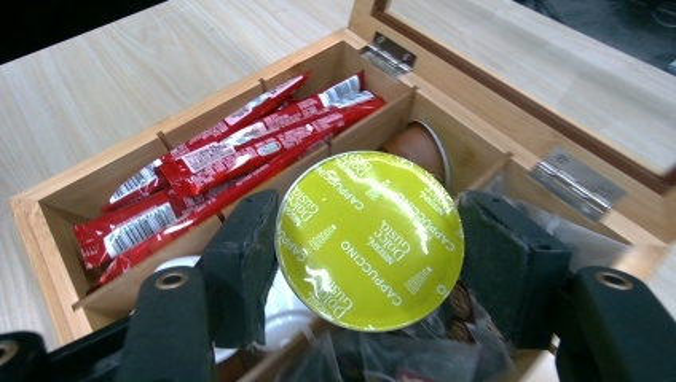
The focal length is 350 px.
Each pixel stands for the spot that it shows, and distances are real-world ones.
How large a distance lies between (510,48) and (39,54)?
491 millimetres

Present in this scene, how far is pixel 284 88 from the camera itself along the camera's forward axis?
0.21 meters

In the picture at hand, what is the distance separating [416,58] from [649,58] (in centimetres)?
162.3

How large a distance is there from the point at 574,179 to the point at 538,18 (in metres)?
0.30

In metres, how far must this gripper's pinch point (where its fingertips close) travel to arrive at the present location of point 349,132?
0.10

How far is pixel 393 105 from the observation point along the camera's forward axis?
0.21 m

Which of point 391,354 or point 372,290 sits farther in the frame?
point 391,354

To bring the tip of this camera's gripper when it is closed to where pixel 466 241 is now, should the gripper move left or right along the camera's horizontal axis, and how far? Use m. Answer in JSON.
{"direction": "right", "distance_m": 0.024}

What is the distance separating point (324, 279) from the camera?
83 mm

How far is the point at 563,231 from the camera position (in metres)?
0.17

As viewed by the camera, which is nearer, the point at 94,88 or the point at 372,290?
the point at 372,290

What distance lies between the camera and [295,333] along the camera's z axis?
0.461 feet

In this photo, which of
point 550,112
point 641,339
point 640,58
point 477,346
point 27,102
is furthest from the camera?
point 640,58

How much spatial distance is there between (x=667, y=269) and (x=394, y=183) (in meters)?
0.25

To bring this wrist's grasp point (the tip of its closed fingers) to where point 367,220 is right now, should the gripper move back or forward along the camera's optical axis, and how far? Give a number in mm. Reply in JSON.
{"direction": "back", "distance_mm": 27}

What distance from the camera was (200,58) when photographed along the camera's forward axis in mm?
352

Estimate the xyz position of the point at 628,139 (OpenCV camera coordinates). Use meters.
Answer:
(0.246, -0.043, 0.290)

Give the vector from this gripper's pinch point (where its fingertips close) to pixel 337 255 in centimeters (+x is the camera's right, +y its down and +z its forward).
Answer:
(-0.9, 0.9, -2.8)

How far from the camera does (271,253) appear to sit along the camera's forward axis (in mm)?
86

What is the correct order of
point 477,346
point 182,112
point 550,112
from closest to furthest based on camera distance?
point 477,346 < point 550,112 < point 182,112

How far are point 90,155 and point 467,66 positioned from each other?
0.30m

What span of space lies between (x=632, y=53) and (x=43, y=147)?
5.890 ft

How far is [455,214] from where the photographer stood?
8.8 centimetres

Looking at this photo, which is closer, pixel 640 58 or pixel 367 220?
pixel 367 220

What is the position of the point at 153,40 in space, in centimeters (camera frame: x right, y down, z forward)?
(-19.7, -16.1, 36.9)

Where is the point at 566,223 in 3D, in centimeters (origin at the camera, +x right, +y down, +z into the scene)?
(11.4, 1.7, 17.1)

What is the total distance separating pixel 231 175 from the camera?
0.18 meters
